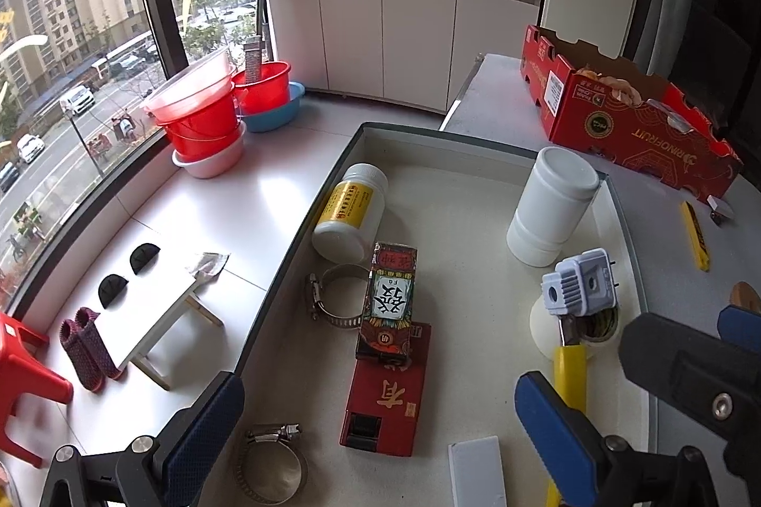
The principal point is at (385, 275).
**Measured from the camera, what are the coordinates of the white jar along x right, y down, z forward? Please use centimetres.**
(9.3, -4.0, 15.4)

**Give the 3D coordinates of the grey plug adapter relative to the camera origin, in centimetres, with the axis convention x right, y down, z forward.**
(9.4, 0.3, 13.1)

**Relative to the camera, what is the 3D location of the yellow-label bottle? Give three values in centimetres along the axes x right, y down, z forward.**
(-1.6, -3.8, 17.5)

